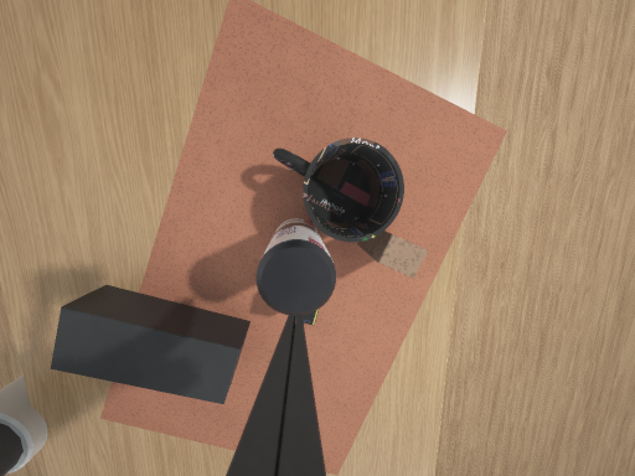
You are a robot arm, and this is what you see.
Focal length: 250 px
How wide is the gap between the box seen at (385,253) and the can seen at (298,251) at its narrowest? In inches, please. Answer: 1.8
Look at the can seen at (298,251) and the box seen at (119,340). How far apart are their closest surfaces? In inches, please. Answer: 3.5
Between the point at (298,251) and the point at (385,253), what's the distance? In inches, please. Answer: 3.7
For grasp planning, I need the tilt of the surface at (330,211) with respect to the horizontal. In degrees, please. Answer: 1
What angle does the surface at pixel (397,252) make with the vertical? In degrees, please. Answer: 90
